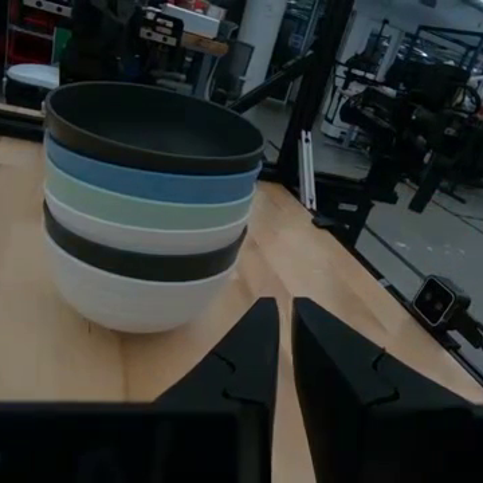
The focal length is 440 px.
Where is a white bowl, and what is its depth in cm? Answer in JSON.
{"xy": [134, 306], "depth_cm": 29.1}
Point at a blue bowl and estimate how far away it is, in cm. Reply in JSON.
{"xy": [161, 187], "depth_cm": 25.1}
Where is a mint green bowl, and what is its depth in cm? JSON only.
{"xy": [120, 208], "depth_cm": 25.7}
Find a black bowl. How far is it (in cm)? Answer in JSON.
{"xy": [137, 126], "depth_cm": 35.4}
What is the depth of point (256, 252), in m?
0.54
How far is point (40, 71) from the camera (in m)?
2.49
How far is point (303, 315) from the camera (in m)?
0.09
